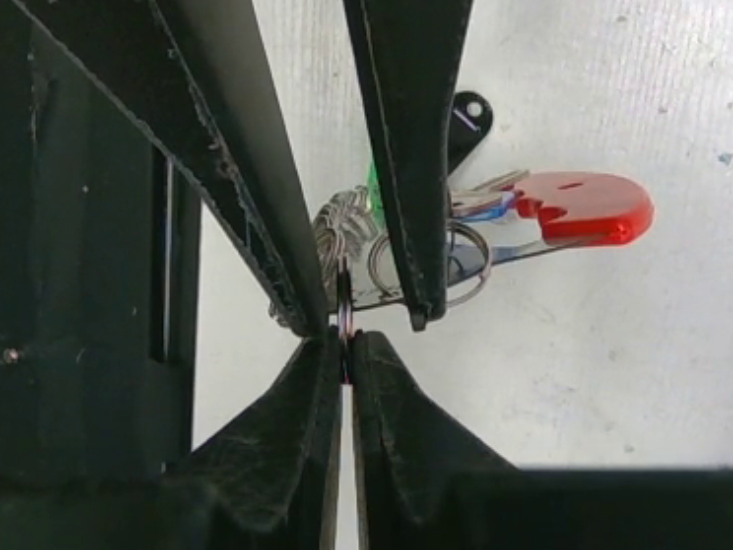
Is point column 361, row 162 less than 0.46 metres out from the lens?
yes
Which one is more in the foreground, point column 198, row 401 or point column 328, row 342?
point column 328, row 342
Can you tell me which is farther away, point column 533, row 18 or point column 412, row 458?
point column 533, row 18
distance camera point column 483, row 34
Measure in metres.
0.314 metres
Is point column 142, row 371 less than 0.9 metres from the camera?
yes
Please give distance of point column 483, row 34 from point column 533, row 18. Measure in metres.
0.020 metres
